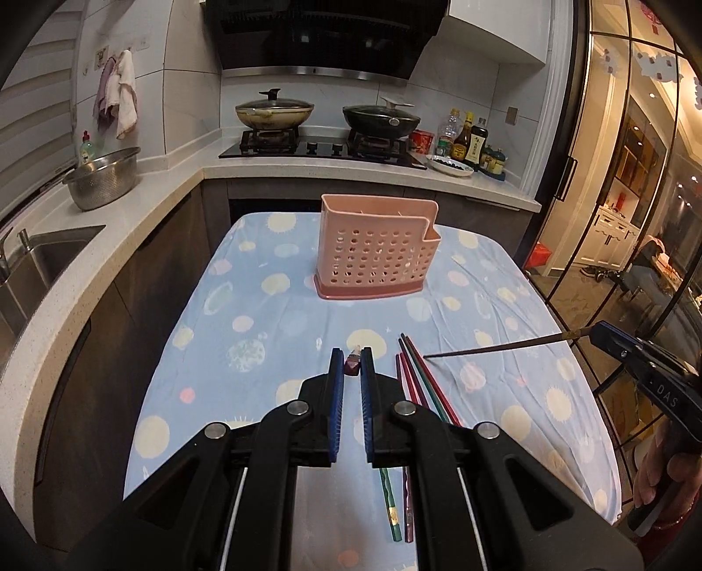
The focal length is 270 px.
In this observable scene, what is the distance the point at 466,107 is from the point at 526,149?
44.3 cm

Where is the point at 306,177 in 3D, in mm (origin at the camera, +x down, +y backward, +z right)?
(-336, -793, -139)

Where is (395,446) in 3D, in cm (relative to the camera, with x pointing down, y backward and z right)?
(4.4, -6.4, 1.2)

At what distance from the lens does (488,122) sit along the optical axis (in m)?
1.192

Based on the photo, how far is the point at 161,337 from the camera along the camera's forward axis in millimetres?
548

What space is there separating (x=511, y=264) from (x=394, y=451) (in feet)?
2.197

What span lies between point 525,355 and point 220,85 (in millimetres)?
1550

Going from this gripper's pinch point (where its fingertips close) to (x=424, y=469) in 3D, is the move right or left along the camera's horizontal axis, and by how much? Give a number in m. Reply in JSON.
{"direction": "right", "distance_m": 0.017}

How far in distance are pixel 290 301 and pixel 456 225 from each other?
0.803 metres

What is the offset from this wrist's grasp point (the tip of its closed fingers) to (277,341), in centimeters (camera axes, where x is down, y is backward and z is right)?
(3.9, -20.5, -9.5)

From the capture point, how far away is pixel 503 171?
3.635 ft

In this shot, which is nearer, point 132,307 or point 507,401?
point 507,401

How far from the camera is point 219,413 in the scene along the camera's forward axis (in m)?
0.247

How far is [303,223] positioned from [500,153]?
107.0cm

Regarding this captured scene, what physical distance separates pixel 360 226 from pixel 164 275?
0.538m

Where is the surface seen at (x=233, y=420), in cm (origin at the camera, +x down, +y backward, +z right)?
(14.5, -24.5, -12.7)

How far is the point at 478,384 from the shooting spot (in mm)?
322

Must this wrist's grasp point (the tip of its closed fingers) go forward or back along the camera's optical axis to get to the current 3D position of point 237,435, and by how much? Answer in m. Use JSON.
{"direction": "back", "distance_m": 0.066}

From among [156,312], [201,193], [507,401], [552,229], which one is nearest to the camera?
[507,401]

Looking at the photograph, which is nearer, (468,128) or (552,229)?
(468,128)

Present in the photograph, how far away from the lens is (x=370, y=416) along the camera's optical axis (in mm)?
75

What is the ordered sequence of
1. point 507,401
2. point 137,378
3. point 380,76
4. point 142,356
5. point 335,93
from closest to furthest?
point 507,401 → point 137,378 → point 142,356 → point 380,76 → point 335,93

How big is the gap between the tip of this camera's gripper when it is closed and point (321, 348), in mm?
217

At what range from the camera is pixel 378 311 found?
406 mm

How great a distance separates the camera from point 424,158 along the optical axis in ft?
3.546

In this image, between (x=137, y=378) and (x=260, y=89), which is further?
(x=260, y=89)

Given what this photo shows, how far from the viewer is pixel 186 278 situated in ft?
2.322
